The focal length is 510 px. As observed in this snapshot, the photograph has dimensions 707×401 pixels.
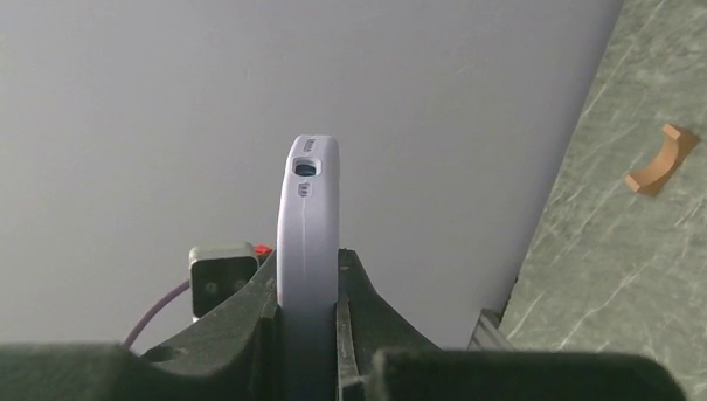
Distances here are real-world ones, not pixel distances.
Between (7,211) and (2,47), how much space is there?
0.685 feet

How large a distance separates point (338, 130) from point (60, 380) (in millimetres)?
673

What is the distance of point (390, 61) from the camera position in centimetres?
68.3

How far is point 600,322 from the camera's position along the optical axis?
1.967 ft

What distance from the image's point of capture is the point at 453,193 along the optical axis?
755 mm

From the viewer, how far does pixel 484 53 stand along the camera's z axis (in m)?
0.704

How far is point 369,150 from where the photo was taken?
2.340ft

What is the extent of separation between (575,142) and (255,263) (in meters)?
0.553

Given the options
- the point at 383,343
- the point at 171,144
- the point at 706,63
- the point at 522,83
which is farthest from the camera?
the point at 522,83

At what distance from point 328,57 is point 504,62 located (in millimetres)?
247

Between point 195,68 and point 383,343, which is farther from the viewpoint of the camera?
point 195,68

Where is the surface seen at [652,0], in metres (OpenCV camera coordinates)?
(0.369, -0.247, 0.631)

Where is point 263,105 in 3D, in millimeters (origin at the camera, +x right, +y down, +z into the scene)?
(-120, -126, 668)

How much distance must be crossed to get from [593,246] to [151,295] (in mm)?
595

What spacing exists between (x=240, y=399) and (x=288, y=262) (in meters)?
0.042

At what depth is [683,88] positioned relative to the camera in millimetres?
559

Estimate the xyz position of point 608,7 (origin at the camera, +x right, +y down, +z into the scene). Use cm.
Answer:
(35.7, -27.1, 71.6)

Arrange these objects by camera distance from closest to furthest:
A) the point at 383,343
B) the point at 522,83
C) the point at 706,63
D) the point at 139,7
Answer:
the point at 383,343 < the point at 706,63 < the point at 139,7 < the point at 522,83

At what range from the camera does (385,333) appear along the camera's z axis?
0.085 metres

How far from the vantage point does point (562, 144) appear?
0.763 m

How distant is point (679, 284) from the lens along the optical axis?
0.512 m

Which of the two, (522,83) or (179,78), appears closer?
(179,78)

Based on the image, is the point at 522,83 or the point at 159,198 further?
the point at 522,83
